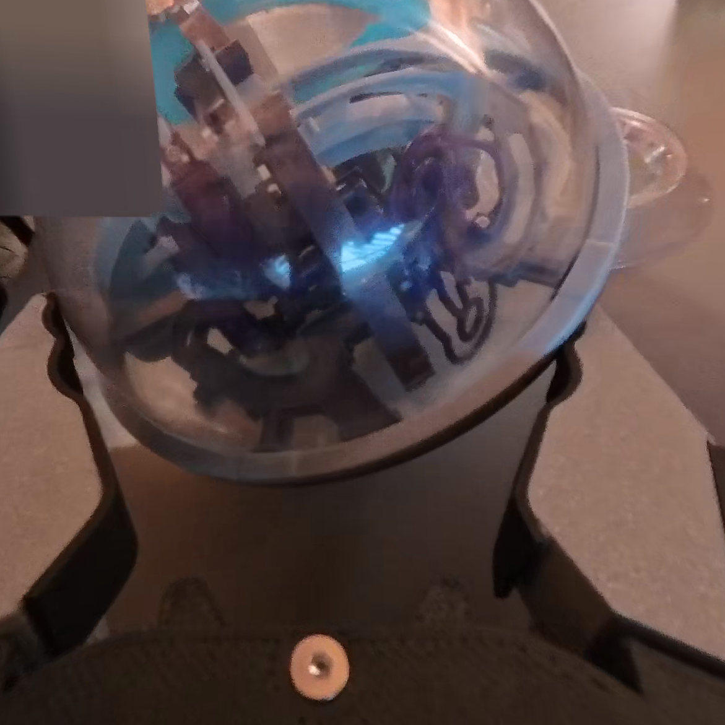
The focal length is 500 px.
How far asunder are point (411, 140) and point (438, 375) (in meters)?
0.047

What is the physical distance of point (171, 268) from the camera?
0.100 meters

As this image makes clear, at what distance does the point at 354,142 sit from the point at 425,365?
0.153 ft

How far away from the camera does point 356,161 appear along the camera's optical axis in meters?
0.096

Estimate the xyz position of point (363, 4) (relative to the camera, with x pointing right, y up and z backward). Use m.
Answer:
(0.000, 0.076, -0.099)

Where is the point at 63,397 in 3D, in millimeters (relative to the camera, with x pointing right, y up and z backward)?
(-54, -6, -86)

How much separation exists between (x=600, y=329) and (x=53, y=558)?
10.9 centimetres

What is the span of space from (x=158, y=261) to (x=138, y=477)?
0.453 ft

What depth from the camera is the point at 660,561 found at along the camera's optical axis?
0.070 metres

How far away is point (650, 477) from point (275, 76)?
0.098 m

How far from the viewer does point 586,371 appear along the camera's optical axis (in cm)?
10.1

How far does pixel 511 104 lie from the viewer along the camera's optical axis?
4.00 inches

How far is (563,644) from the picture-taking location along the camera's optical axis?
71 millimetres

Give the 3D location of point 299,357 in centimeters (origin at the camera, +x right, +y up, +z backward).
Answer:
(-1.3, 0.2, -10.2)

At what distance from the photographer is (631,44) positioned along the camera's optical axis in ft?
1.038

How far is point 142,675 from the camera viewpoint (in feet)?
0.164

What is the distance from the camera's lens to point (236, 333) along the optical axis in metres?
0.102
